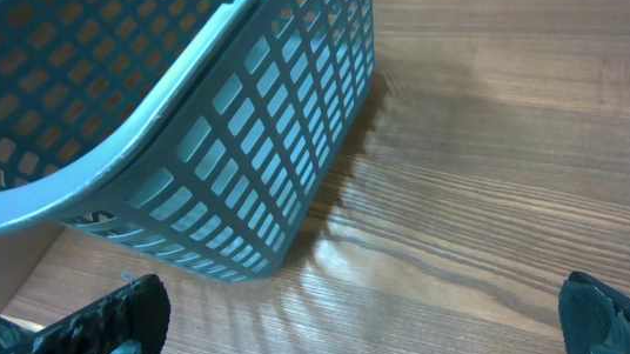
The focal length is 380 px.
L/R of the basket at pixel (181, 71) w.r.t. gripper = Left.
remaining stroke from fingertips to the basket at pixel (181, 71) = 11.1 cm.
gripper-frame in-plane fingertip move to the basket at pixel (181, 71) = 8.8 cm to the left / 3.0 cm up.
